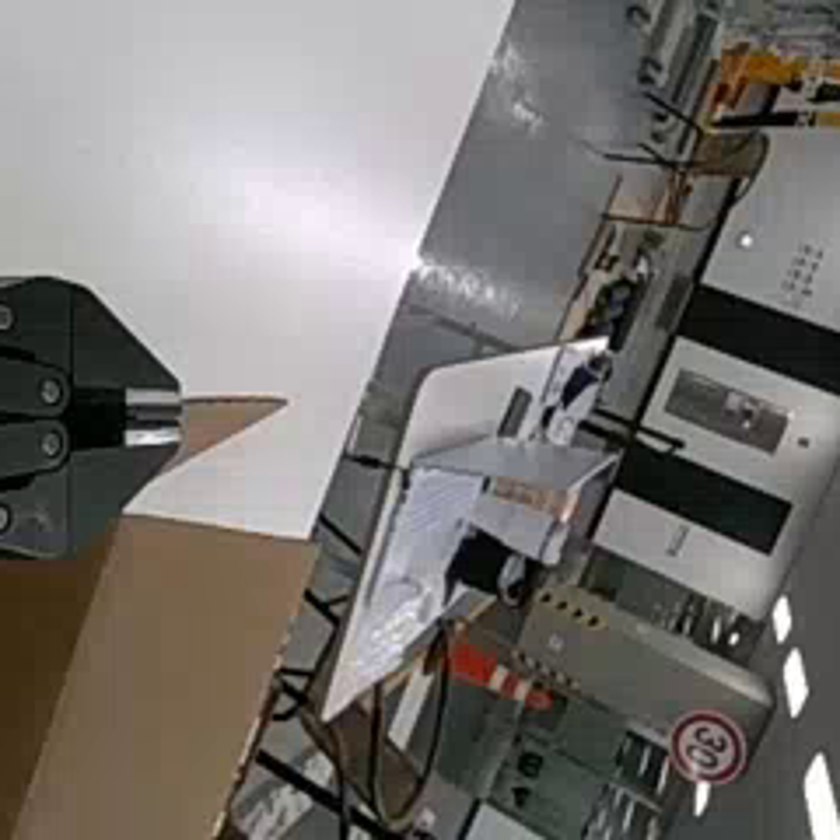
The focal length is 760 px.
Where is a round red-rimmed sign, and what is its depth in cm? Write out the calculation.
Pixel: (708, 743)
Opposite edges: (673, 747), (743, 747)
Size in pixels = 743 - 673 = 70 px
True size ≈ 41.3 cm
Distance = focal length * true size / size in pixels = 760 * 41.3 / 70 = 448.4 cm
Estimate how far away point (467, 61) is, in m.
0.550
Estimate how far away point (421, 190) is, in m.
0.571
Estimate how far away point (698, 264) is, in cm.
998.3
